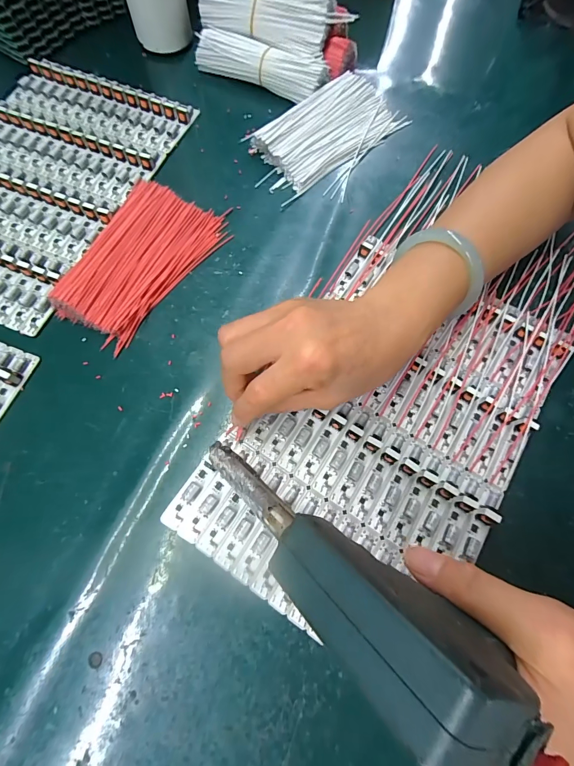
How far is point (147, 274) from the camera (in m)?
0.293
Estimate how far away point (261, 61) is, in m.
0.358
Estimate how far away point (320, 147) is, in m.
0.342
